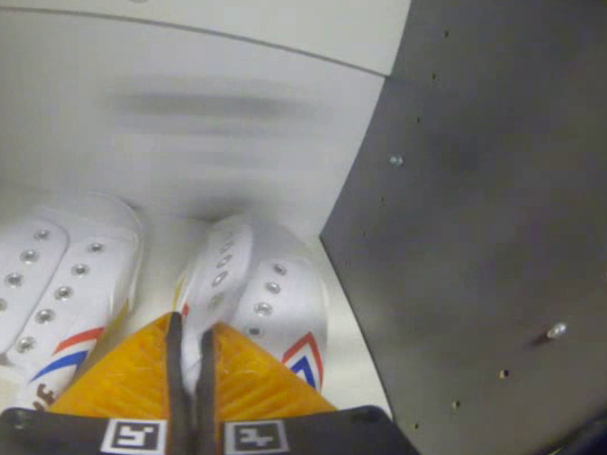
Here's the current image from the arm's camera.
The camera's distance to the surface at (123, 135) comes out to 0.222 meters.
Given the surface at (62, 17) and the surface at (502, 289), the farther one from the lens is the surface at (62, 17).
Measured from the camera, the farther of the surface at (376, 134) and the surface at (325, 406) is the surface at (376, 134).
Of the surface at (237, 401) and the surface at (91, 427), the camera is closer to the surface at (91, 427).
Going straight from the surface at (62, 17) to the surface at (237, 401) covers 0.250 meters.
The straight-line distance between the surface at (91, 427) and the surface at (376, 134) is 0.242 meters.
